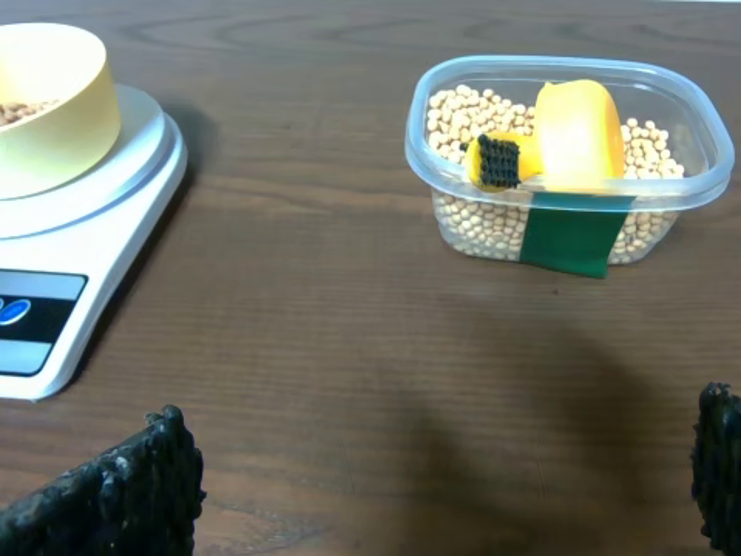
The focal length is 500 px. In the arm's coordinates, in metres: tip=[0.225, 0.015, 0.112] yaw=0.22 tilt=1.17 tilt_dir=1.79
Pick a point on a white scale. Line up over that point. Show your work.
White scale: at (42, 249)
Where the gripper would land: below the picture
Gap right in the picture ≈ -0.209 m
Gap up in the picture ≈ 0.148 m
Picture right, in the arm's axes = (cos(yaw), sin(yaw)) = (cos(0.22), sin(0.22)) = (0.976, 0.218)
Picture up, in the arm's axes = (-sin(yaw), cos(yaw)) = (-0.218, 0.976)
Move = gap right * picture right + gap up * picture up = -0.209 * (0.976, 0.218) + 0.148 * (-0.218, 0.976) = (-0.236, 0.099) m
Target = tip + move = (0.225, 0.015) + (-0.236, 0.099) = (-0.011, 0.114) m
Distance to move = sqrt((-0.236)^2 + 0.099^2) = 0.256 m
Lined up before the move (within 0.02 m)? 0.256 >= 0.02, so no
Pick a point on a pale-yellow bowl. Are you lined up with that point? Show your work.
Pale-yellow bowl: at (28, 62)
Where the gripper would land: below the picture
Gap right in the picture ≈ -0.248 m
Gap up in the picture ≈ 0.257 m
Picture right, in the arm's axes = (cos(yaw), sin(yaw)) = (cos(0.22), sin(0.22)) = (0.976, 0.218)
Picture up, in the arm's axes = (-sin(yaw), cos(yaw)) = (-0.218, 0.976)
Move = gap right * picture right + gap up * picture up = -0.248 * (0.976, 0.218) + 0.257 * (-0.218, 0.976) = (-0.298, 0.197) m
Target = tip + move = (0.225, 0.015) + (-0.298, 0.197) = (-0.073, 0.212) m
Distance to move = sqrt((-0.298)^2 + 0.197^2) = 0.357 m
Lined up (within 0.02 m)? 0.357 >= 0.02, so no
